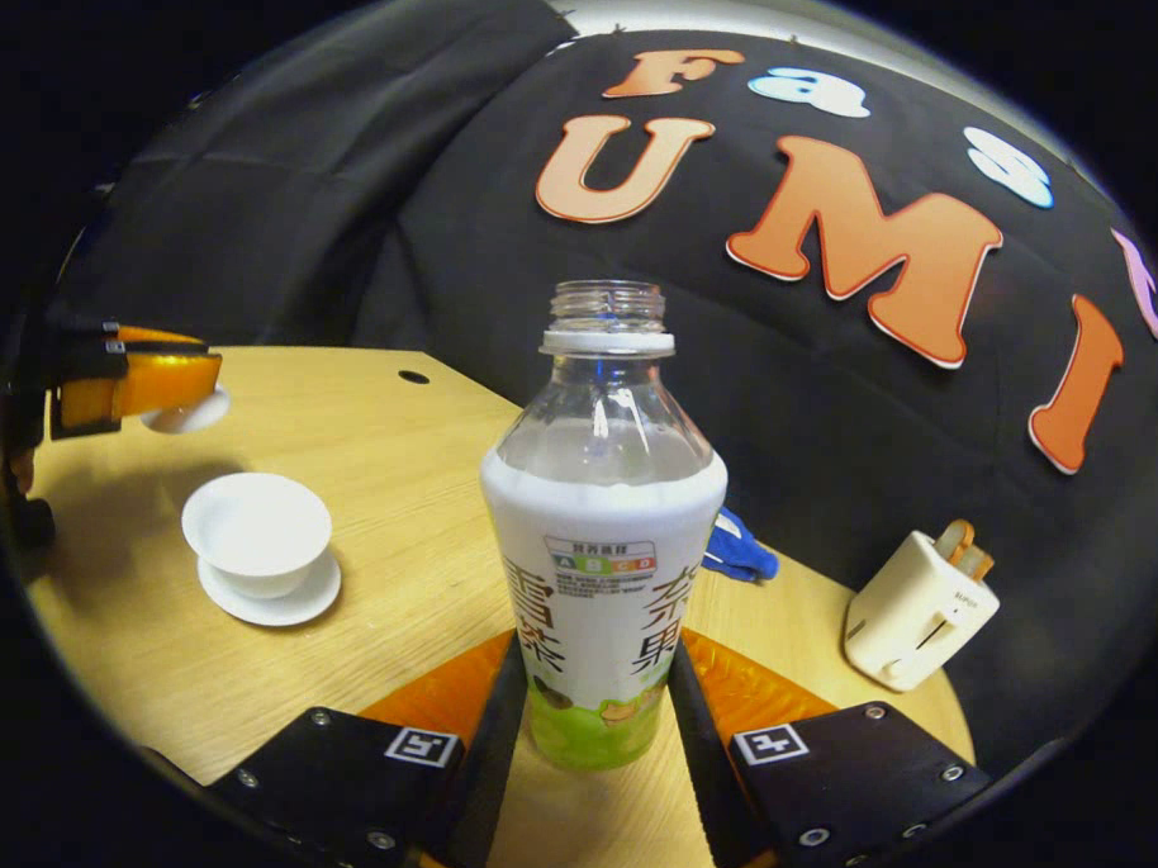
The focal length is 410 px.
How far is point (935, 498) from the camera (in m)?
0.379
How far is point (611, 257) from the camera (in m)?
0.527
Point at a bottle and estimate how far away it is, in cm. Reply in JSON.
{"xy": [602, 469], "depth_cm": 7.1}
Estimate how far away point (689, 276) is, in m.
0.484
